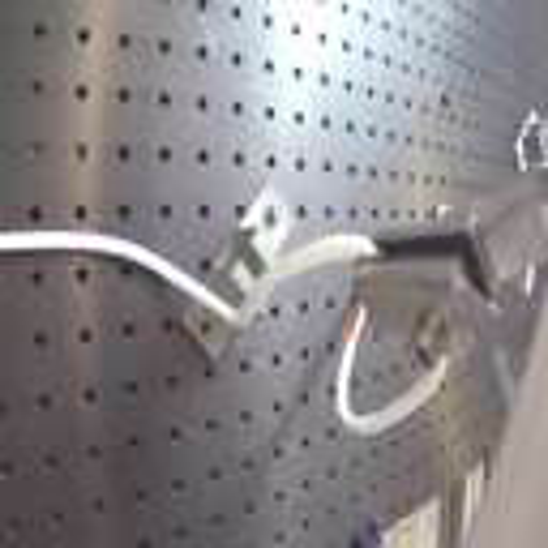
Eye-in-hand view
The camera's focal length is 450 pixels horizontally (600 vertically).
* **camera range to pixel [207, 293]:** 25.5 centimetres.
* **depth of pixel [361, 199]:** 34.0 centimetres.
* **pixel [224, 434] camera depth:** 27.4 centimetres.
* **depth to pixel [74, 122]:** 21.6 centimetres.
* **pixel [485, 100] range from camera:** 46.0 centimetres.
